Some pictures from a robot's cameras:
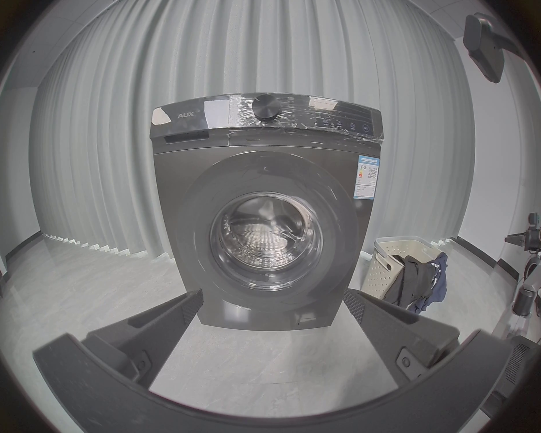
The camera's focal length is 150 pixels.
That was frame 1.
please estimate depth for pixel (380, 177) 35.2 inches.
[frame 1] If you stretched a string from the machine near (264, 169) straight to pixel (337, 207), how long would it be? 7.2 inches.
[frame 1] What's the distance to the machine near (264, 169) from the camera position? 11.8 inches.
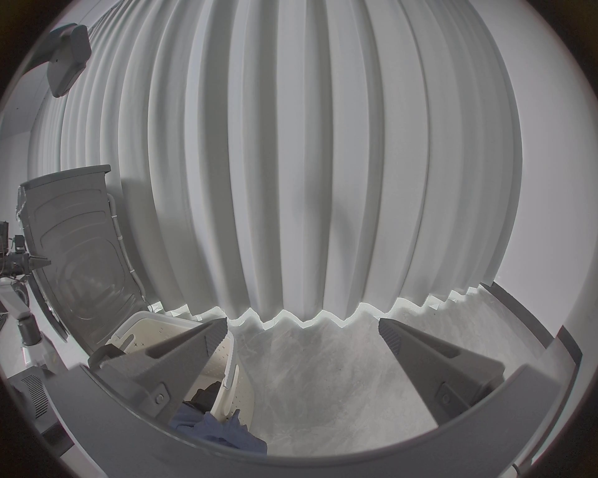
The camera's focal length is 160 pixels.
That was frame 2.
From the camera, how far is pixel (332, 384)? 18.6 inches.
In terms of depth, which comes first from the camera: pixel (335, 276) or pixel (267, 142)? Pixel (267, 142).
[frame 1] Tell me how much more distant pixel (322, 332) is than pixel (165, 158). 9.4 inches.
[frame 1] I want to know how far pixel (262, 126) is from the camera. 11.2 inches.
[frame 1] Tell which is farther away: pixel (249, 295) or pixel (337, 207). Pixel (249, 295).
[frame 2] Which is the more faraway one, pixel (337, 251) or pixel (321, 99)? Pixel (337, 251).
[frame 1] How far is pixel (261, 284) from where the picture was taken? 17.8 inches.
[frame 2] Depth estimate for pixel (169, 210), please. 22.3 inches.
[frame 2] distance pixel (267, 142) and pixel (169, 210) 19.2 inches.
